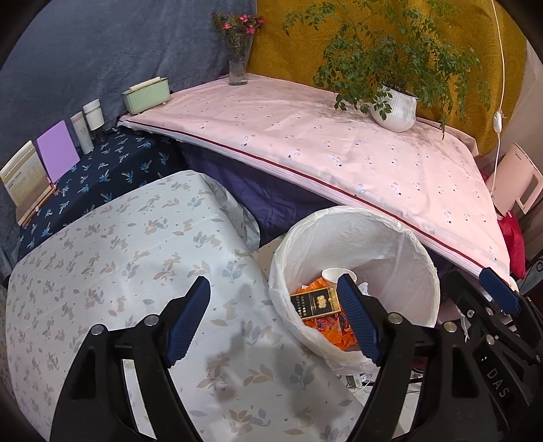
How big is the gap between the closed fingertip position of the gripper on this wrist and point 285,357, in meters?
0.13

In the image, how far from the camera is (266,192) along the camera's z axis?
674 millimetres

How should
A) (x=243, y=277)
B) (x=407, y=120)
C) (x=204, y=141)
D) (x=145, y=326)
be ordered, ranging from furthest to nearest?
(x=407, y=120)
(x=204, y=141)
(x=243, y=277)
(x=145, y=326)

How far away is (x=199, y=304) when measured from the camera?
3.78 inches

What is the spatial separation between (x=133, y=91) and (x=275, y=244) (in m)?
0.78

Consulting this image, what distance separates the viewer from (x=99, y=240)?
0.28m

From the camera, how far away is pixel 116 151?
0.58 meters

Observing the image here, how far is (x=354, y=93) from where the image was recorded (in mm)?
485

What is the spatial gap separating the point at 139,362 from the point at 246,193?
2.319ft

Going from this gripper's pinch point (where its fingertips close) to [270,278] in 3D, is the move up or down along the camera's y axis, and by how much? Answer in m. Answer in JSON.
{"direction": "down", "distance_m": 0.034}

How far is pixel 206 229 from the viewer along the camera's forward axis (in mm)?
310

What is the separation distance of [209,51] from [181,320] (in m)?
1.21

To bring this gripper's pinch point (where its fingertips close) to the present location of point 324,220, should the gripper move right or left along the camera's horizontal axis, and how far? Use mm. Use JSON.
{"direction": "right", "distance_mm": 83}

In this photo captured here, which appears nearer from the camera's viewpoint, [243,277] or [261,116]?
[243,277]

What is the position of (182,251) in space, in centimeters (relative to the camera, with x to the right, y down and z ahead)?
(-13.0, 4.5, 28.1)

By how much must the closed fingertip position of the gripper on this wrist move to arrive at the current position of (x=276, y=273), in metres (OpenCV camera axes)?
(0.005, 0.028, 0.116)

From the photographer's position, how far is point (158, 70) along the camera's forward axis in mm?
681

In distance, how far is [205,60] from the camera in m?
0.82

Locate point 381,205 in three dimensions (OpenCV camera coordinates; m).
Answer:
(0.183, -0.026, 0.315)

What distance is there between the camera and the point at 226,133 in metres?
0.44

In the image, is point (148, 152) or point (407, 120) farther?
point (148, 152)

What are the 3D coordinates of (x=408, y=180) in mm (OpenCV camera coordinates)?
(284, -85, 364)

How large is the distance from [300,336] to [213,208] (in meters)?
0.24

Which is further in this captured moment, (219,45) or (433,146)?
(219,45)

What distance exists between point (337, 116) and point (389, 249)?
1.449 ft

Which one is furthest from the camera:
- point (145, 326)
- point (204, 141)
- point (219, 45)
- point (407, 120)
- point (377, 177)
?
point (219, 45)

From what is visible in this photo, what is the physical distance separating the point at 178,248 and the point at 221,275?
8.3 cm
